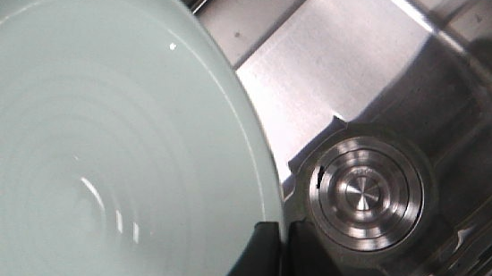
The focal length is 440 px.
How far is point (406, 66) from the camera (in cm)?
43.9
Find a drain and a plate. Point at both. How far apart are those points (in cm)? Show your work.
Drain: at (369, 185), depth: about 42.6 cm
Plate: at (139, 182), depth: about 15.6 cm
Offset in the image plane: about 13.3 cm
Depth offset = 42.6 - 15.6 = 27.0 cm
Straight-line distance = sqrt(offset in the image plane^2 + depth offset^2) = sqrt(13.3^2 + 27.0^2) = 30.1 cm
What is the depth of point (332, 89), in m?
0.453
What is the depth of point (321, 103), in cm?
45.2
